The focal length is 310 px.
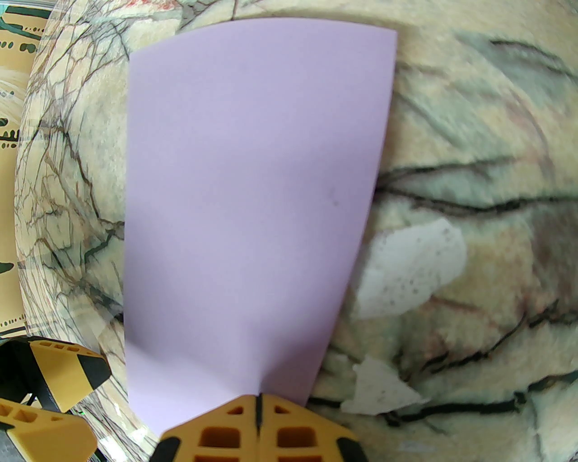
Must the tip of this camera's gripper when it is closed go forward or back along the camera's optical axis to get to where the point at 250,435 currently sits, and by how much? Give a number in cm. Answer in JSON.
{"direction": "back", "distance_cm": 2.8}

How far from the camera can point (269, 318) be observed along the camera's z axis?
8.7 centimetres

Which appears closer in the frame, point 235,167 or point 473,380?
point 473,380

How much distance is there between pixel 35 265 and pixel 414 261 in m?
0.386

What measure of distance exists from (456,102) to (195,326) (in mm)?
110

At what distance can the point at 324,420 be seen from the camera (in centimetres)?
6.8

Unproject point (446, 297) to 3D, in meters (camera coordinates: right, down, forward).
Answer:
(0.043, 0.015, 0.059)

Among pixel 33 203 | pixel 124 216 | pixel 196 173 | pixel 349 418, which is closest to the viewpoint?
pixel 349 418

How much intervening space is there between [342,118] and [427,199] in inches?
1.11

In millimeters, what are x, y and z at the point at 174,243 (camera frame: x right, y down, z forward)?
(-33, 3, 110)

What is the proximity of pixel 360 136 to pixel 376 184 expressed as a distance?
12mm

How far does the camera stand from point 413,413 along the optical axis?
0.064m

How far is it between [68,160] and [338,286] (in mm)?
206

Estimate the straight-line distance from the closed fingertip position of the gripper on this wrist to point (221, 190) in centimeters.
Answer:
6.4

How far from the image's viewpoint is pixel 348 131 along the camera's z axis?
6.8 cm

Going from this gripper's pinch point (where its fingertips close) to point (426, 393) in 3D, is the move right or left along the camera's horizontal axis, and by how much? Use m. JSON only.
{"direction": "right", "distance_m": 0.041}

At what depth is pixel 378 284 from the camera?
0.069m

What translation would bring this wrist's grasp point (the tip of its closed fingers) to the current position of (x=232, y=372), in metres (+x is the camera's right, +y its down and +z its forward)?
(-0.013, 0.000, 0.009)

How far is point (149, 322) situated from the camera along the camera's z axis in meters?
0.128

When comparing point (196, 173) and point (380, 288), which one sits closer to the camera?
point (380, 288)

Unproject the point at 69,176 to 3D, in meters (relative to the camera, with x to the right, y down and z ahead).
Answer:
(-0.140, -0.042, 0.184)

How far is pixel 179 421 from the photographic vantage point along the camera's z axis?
0.415ft

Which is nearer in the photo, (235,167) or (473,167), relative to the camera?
(473,167)

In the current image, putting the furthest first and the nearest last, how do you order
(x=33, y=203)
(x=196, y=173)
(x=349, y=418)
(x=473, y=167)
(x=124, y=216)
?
(x=33, y=203) > (x=124, y=216) > (x=196, y=173) > (x=349, y=418) > (x=473, y=167)

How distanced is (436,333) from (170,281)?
94 millimetres

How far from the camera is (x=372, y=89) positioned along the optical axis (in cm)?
6.3

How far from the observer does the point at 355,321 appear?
7.3 centimetres
